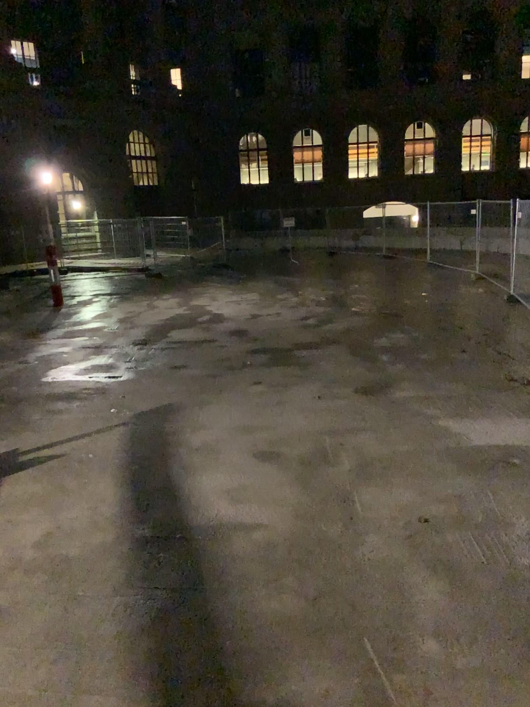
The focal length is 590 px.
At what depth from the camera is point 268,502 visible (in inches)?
162

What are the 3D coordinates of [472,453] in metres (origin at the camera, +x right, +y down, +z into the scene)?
(1.66, 0.85, 4.67)

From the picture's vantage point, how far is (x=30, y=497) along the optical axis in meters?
4.36

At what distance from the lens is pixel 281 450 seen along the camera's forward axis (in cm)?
495

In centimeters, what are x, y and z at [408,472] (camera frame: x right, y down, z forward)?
(109, 96, 443)

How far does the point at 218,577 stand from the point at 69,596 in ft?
2.73

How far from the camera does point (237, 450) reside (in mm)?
4977

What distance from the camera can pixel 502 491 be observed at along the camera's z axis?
161 inches

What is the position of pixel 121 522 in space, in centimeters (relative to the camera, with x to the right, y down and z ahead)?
(-96, 119, 396)

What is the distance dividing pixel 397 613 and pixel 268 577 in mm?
738

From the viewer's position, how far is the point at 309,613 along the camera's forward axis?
3.05 m

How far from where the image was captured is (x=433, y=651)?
109 inches

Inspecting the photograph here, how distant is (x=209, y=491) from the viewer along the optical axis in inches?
169

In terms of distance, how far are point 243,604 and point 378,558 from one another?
0.86 metres

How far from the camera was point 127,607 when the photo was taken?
316 cm

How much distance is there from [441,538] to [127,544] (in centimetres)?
196
